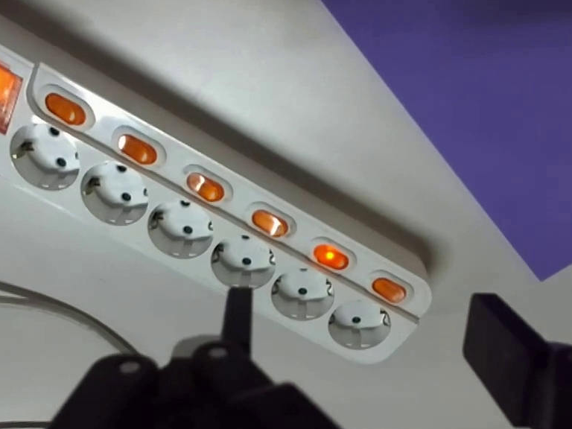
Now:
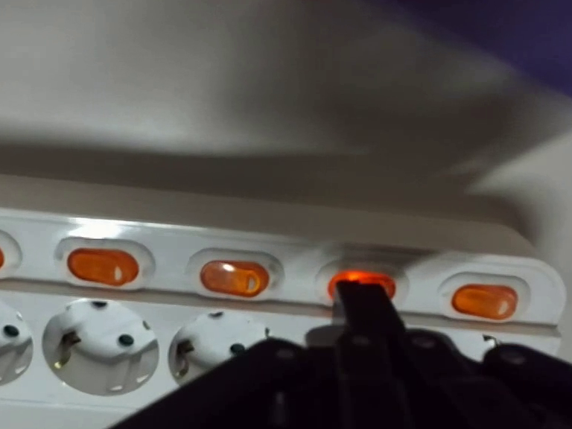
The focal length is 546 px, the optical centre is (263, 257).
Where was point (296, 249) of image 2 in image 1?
[308, 222]
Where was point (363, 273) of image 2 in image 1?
[335, 249]
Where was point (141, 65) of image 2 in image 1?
[269, 87]
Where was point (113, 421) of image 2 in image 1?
[144, 273]
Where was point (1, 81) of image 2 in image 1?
[189, 60]
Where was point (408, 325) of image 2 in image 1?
[347, 286]
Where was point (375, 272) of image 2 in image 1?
[341, 251]
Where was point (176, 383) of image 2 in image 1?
[209, 265]
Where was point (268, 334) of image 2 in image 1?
[271, 259]
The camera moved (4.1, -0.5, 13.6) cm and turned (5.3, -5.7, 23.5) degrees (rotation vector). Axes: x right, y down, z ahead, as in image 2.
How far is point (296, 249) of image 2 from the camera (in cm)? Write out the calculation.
Match in image 1: (308, 222)
Lens distortion: small
With the camera's turn undone = (308, 222) rotated by (-5.3, 5.7, -23.5) degrees = (354, 245)
Shift in x = 354 - 296 = 58 px
Pixels from centre = 354 - 263 = 91 px
Depth = (focal length * move right - pixels from centre * move ahead) / shift = (546 * 4.1 - 91 * 13.6) / 58 = (2238.6 - 1237.6) / 58 = 1001 / 58 = 17.3 cm
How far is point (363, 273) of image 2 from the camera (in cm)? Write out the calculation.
Match in image 1: (335, 249)
Lens distortion: small
With the camera's turn undone = (335, 249) rotated by (-5.3, 5.7, -23.5) degrees = (391, 259)
Shift in x = 391 - 363 = 28 px
Pixels from centre = 391 - 263 = 128 px
Depth = (focal length * move right - pixels from centre * move ahead) / shift = (546 * 4.1 - 128 * 13.6) / 28 = (2238.6 - 1740.8) / 28 = 497.8 / 28 = 17.8 cm
